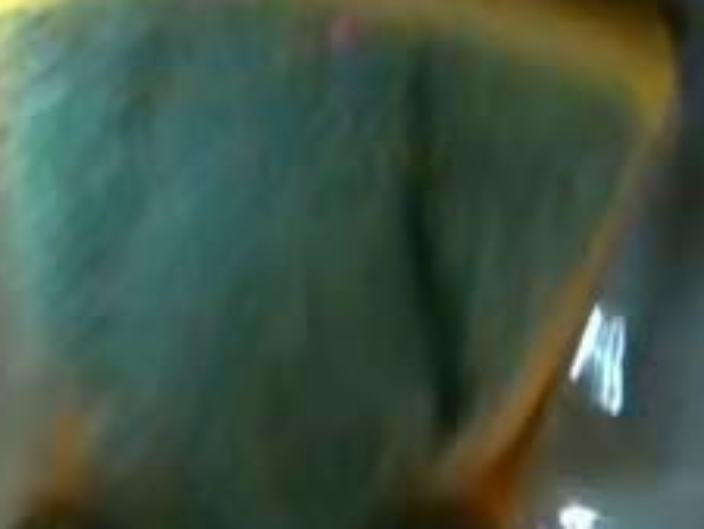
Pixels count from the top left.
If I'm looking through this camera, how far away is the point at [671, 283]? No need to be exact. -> Depth: 0.09 m.
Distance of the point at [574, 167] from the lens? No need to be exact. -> Depth: 0.07 m.
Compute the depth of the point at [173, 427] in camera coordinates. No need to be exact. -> Depth: 0.08 m.
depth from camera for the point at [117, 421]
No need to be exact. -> Somewhere near 0.08 m.
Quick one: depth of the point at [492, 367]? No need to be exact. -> 0.08 m.
